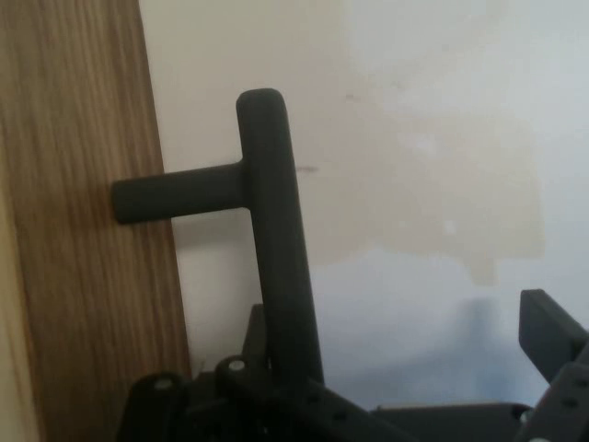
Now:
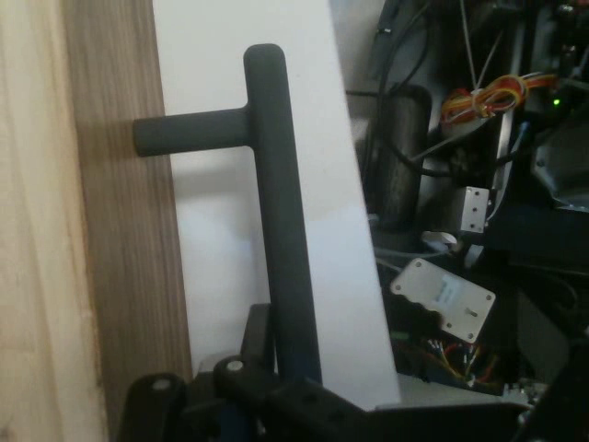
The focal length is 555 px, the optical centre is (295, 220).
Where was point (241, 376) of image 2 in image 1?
on the gripper
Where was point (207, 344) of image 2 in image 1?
out of view
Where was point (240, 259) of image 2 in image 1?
out of view
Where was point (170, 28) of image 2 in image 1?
out of view
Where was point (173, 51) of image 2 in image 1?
out of view
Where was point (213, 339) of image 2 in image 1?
out of view
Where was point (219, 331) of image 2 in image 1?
out of view
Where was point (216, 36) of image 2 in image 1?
out of view
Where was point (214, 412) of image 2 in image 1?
on the gripper
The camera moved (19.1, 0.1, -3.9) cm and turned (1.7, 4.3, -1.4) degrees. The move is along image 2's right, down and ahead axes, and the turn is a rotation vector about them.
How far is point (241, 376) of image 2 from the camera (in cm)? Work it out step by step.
Same point in image 1: it moves with the camera, so can't triangulate
Depth by eye ≈ 12.5 cm
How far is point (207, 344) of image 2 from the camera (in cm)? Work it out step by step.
Same point in image 1: out of view, so can't triangulate
Depth by eye ≈ 26.2 cm
